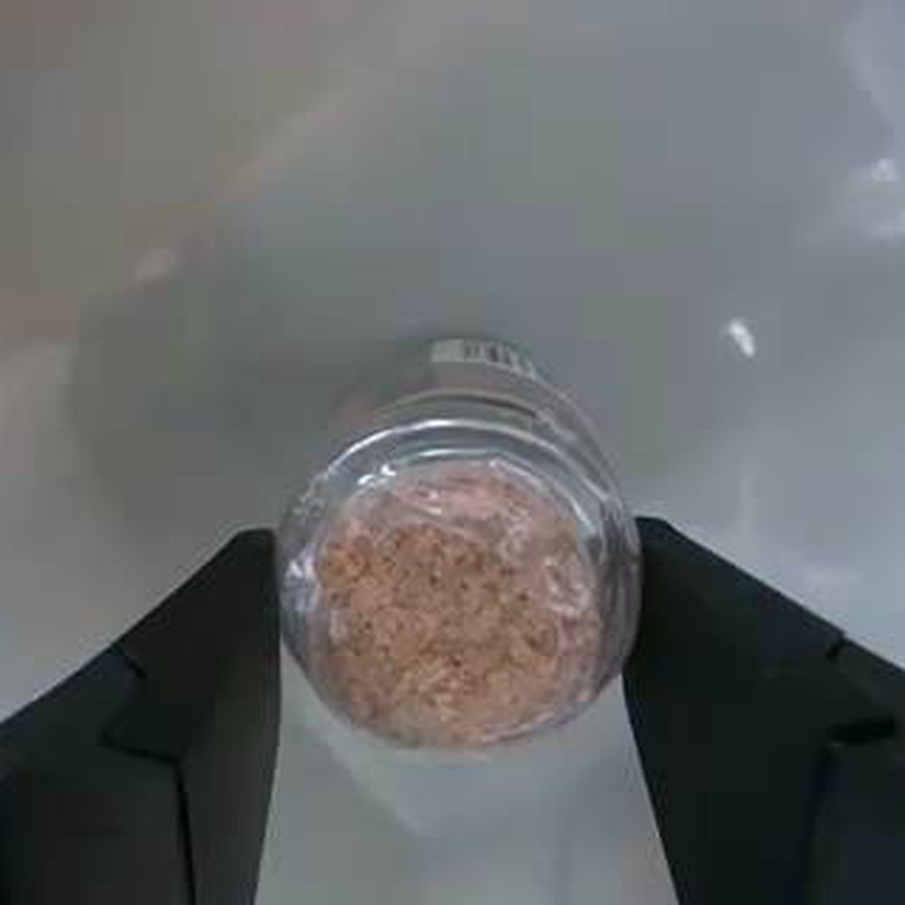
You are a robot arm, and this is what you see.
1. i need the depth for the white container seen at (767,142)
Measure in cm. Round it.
12cm
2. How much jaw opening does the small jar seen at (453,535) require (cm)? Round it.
4cm
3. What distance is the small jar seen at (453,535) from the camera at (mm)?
85mm
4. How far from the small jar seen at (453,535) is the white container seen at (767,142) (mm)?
76mm
